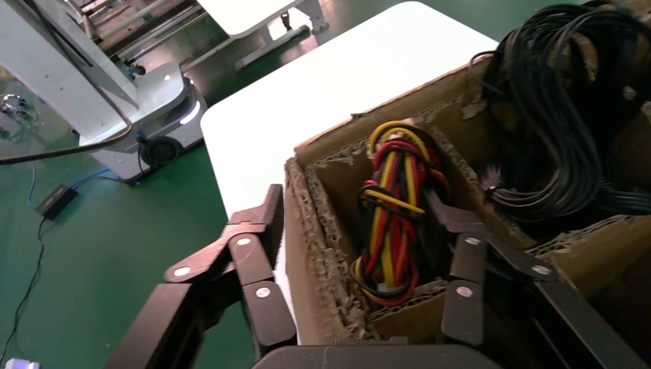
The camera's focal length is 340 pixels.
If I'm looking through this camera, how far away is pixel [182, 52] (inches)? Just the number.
95

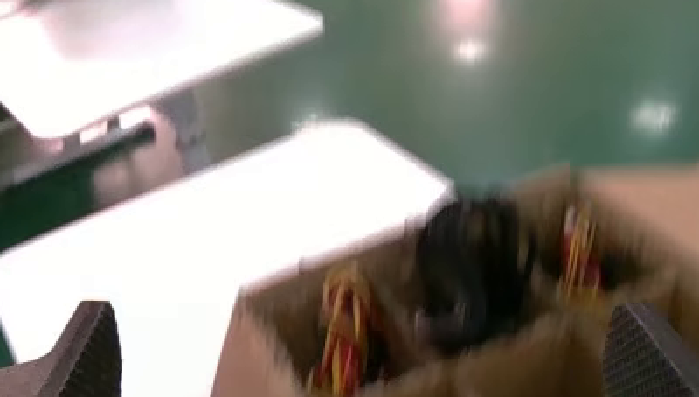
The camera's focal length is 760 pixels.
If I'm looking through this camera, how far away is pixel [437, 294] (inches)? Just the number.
19

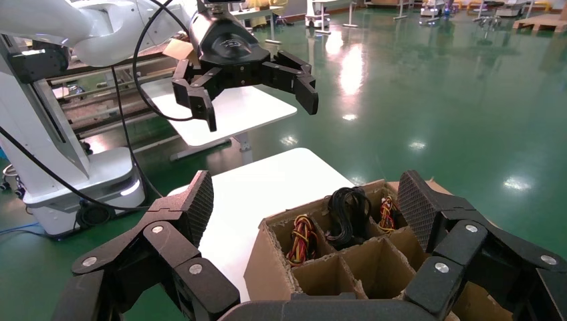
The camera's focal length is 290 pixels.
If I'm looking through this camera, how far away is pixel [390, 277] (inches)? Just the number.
19

